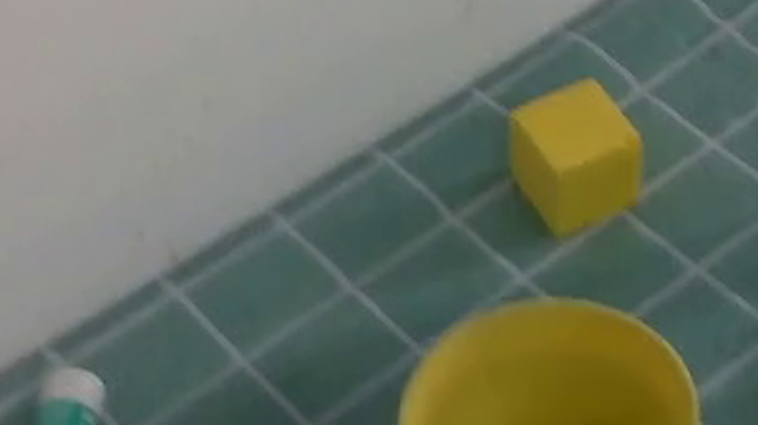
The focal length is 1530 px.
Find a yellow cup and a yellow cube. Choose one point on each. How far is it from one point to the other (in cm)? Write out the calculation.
Yellow cup: pixel (547, 416), depth ≈ 43.9 cm
Yellow cube: pixel (577, 147), depth ≈ 54.5 cm
Offset in the image plane ≈ 9.7 cm
Depth offset = 54.5 - 43.9 = 10.6 cm
Straight-line distance = √(offset in the image plane² + depth offset²) = √(9.7² + 10.6²) = 14.4 cm
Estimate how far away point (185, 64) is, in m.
0.52
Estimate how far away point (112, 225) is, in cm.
54.2
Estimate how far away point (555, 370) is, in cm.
42.6
